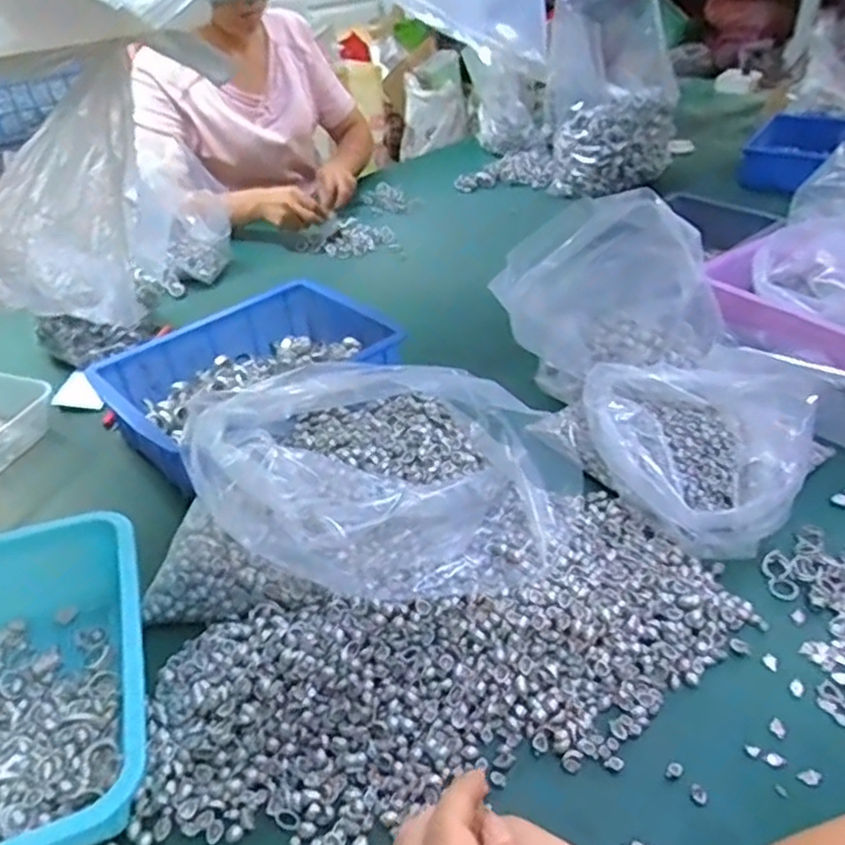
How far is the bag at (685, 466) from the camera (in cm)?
63.7
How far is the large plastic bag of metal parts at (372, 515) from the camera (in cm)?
61.1
